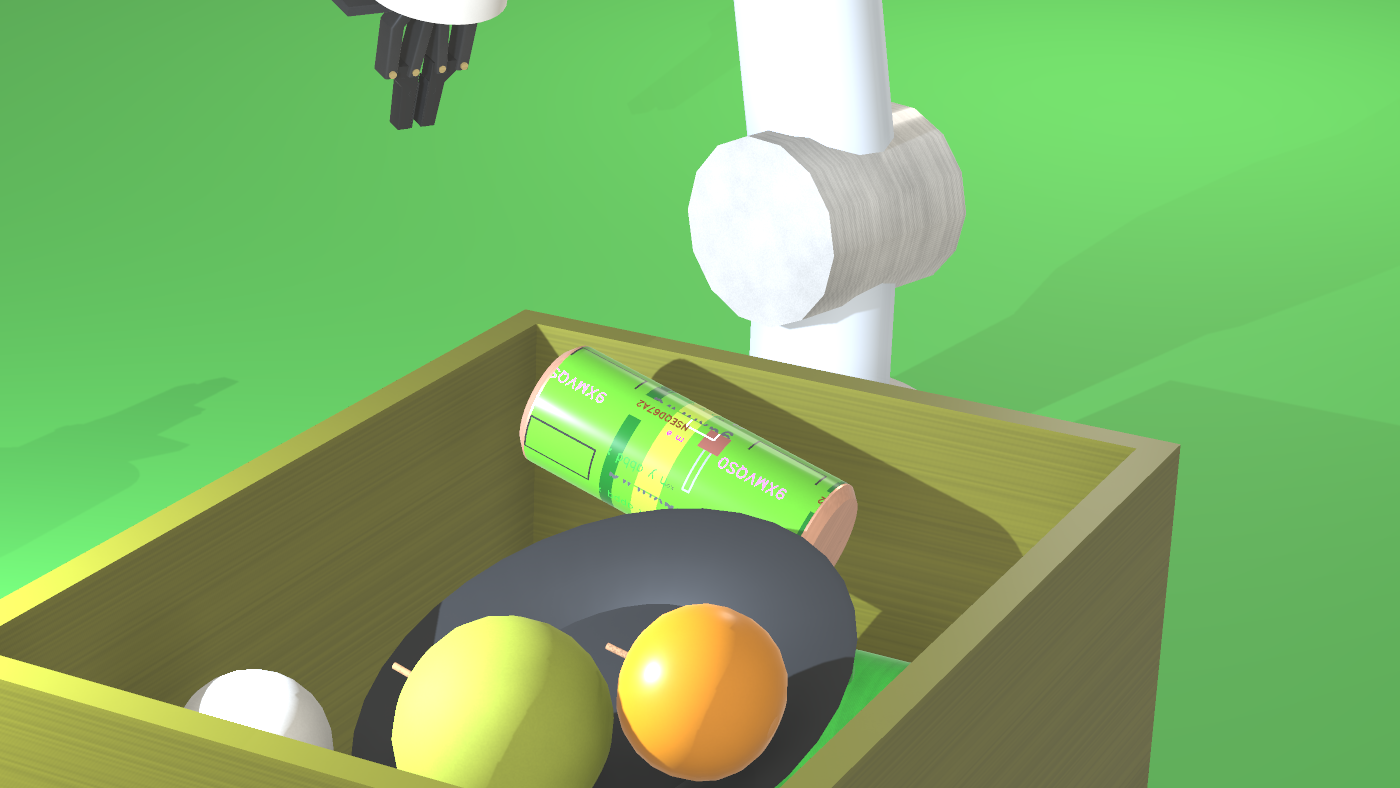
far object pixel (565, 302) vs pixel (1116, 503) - pixel (565, 302)
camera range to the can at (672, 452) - 118.9cm
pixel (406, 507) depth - 122.4cm
